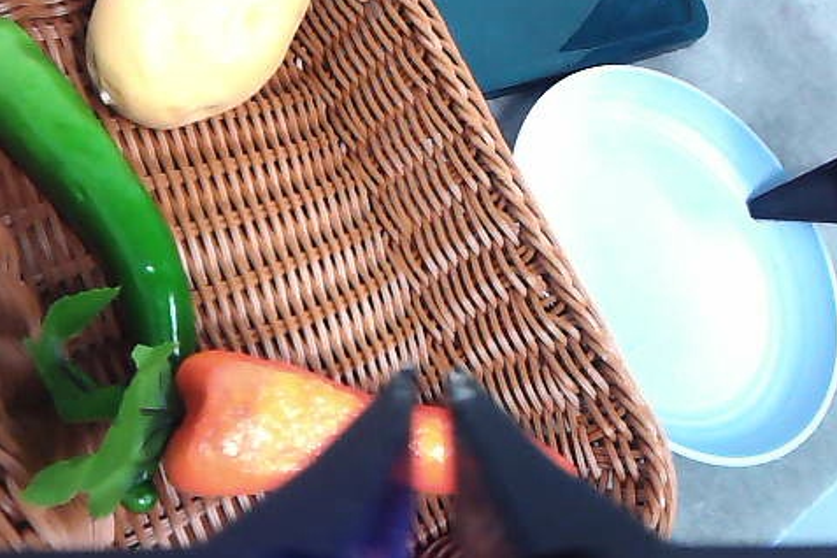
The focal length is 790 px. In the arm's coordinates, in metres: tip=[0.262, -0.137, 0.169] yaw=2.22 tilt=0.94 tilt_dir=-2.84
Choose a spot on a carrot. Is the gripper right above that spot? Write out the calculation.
Carrot: at (271, 425)
Spot straight below the gripper: (231, 529)
Error right in the picture ≈ -0.003 m
Error up in the picture ≈ 0.019 m
Picture right, in the arm's axes = (cos(yaw), sin(yaw)) = (cos(2.22), sin(2.22)) = (-0.605, 0.797)
Picture up, in the arm's axes = (-sin(yaw), cos(yaw)) = (-0.797, -0.605)
Move = error right · picture right + error up · picture up = -0.003 · (-0.605, 0.797) + 0.019 · (-0.797, -0.605) = (-0.013, -0.014) m
Goal = tip + move = (0.262, -0.137) + (-0.013, -0.014) = (0.249, -0.151) m
Length of the move = √((-0.013)² + (-0.014)²) = 0.019 m
Lined up (within 0.02 m)? 0.019 < 0.02, so yes
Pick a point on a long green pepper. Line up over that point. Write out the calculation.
Long green pepper: at (60, 134)
Spot straight below the gripper: (231, 529)
Error right in the picture ≈ -0.072 m
Error up in the picture ≈ 0.105 m
Picture right, in the arm's axes = (cos(yaw), sin(yaw)) = (cos(2.22), sin(2.22)) = (-0.605, 0.797)
Picture up, in the arm's axes = (-sin(yaw), cos(yaw)) = (-0.797, -0.605)
Move = error right · picture right + error up · picture up = -0.072 · (-0.605, 0.797) + 0.105 · (-0.797, -0.605) = (-0.040, -0.121) m
Goal = tip + move = (0.262, -0.137) + (-0.040, -0.121) = (0.222, -0.258) m
Length of the move = √((-0.040)² + (-0.121)²) = 0.127 m
Lined up before moving (within 0.02 m)? 0.127 ≥ 0.02, so no
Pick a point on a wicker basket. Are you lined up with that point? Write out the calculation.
Wicker basket: at (386, 214)
Spot straight below the gripper: (231, 529)
Error right in the picture ≈ 0.046 m
Error up in the picture ≈ 0.120 m
Picture right, in the arm's axes = (cos(yaw), sin(yaw)) = (cos(2.22), sin(2.22)) = (-0.605, 0.797)
Picture up, in the arm's axes = (-sin(yaw), cos(yaw)) = (-0.797, -0.605)
Move = error right · picture right + error up · picture up = 0.046 · (-0.605, 0.797) + 0.120 · (-0.797, -0.605) = (-0.123, -0.036) m
Goal = tip + move = (0.262, -0.137) + (-0.123, -0.036) = (0.139, -0.173) m
Length of the move = √((-0.123)² + (-0.036)²) = 0.128 m
Lined up (within 0.02 m)? 0.128 ≥ 0.02, so no
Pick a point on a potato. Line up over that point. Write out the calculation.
Potato: at (200, 7)
Spot straight below the gripper: (231, 529)
Error right in the picture ≈ -0.041 m
Error up in the picture ≈ 0.145 m
Picture right, in the arm's axes = (cos(yaw), sin(yaw)) = (cos(2.22), sin(2.22)) = (-0.605, 0.797)
Picture up, in the arm's axes = (-sin(yaw), cos(yaw)) = (-0.797, -0.605)
Move = error right · picture right + error up · picture up = -0.041 · (-0.605, 0.797) + 0.145 · (-0.797, -0.605) = (-0.091, -0.120) m
Goal = tip + move = (0.262, -0.137) + (-0.091, -0.120) = (0.171, -0.257) m
Length of the move = √((-0.091)² + (-0.120)²) = 0.151 m
Lined up before moving (within 0.02 m)? 0.151 ≥ 0.02, so no
